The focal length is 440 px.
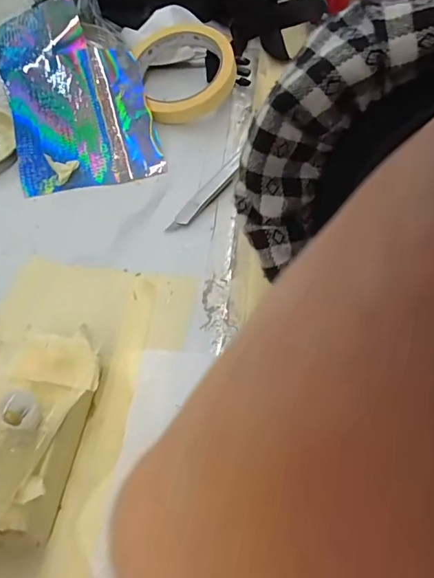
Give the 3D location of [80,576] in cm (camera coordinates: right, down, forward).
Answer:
(-5.6, 11.6, 20.4)

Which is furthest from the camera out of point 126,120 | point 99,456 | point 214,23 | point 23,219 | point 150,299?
point 214,23

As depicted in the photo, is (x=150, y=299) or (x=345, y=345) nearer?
(x=345, y=345)

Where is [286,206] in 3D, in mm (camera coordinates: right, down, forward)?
(16, -20, 100)

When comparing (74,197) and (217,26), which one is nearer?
(74,197)

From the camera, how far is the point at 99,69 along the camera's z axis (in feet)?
1.125

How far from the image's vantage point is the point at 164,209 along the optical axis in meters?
0.313

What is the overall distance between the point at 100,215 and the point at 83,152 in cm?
5.7

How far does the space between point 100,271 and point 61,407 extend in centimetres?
9.9

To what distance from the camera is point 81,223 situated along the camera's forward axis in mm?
302

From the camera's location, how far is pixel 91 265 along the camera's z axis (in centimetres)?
28.3

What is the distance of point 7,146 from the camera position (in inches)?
13.28

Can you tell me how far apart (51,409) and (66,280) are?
94mm

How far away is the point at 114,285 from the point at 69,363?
7.3 cm

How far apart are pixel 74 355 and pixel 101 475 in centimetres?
5.7

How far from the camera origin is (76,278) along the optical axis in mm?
278

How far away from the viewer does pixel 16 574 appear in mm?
204

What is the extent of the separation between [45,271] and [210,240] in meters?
0.106

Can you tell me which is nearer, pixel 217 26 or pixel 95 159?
pixel 95 159

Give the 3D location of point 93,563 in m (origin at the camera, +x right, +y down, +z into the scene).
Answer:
(-0.051, 0.113, 0.206)

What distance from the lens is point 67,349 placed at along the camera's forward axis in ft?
0.713

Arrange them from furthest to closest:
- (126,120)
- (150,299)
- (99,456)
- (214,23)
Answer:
(214,23), (126,120), (150,299), (99,456)

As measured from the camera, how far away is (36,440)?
0.655ft
